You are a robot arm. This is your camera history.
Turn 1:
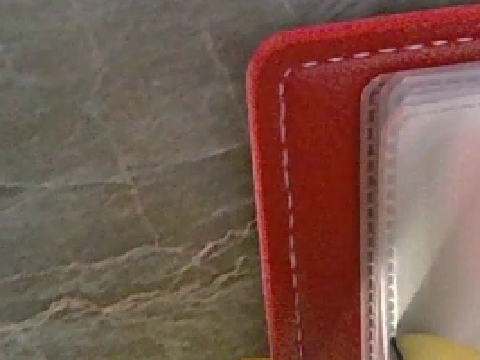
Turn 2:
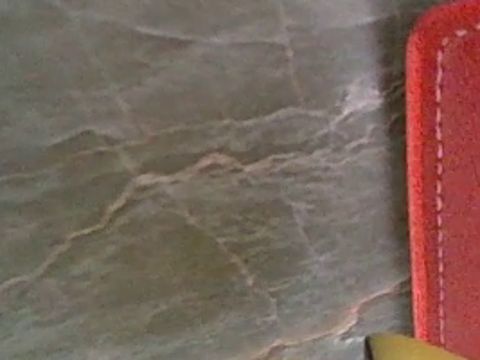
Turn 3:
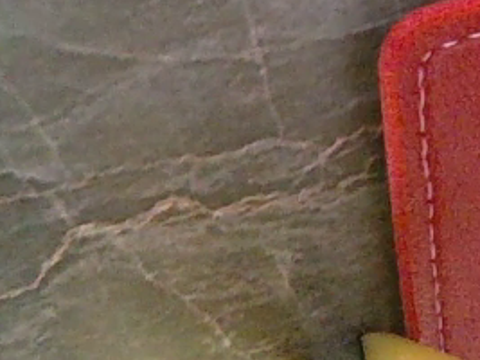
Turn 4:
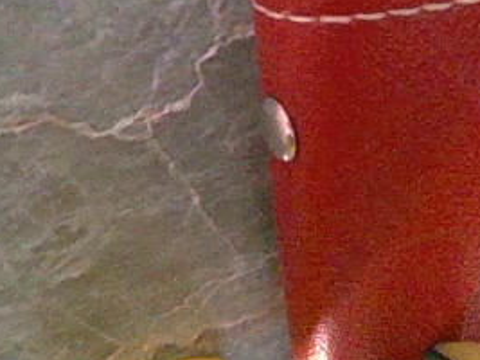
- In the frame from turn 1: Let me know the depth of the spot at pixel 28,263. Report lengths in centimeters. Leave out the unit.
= 8.8
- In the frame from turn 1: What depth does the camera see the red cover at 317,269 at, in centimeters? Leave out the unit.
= 8.9
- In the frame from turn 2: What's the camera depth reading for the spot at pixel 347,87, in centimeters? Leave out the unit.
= 9.2
